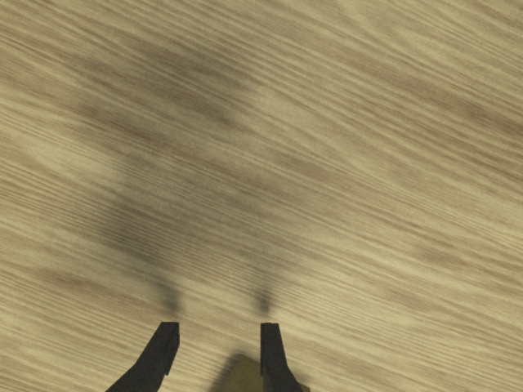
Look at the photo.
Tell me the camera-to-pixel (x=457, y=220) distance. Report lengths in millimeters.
167 mm
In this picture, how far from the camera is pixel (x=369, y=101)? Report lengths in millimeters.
157 mm
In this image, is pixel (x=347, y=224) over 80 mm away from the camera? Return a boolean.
True
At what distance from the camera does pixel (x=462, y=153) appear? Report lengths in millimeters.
161 mm
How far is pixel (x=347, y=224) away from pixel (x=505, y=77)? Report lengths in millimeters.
93 mm
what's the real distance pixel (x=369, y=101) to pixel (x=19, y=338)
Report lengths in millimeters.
202 mm
